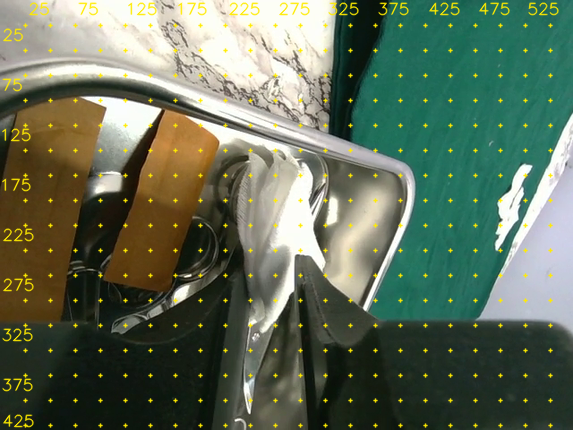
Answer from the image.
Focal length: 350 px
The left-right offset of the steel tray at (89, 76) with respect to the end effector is 1.0 inches left.
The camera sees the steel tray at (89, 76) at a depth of 2.2 inches.
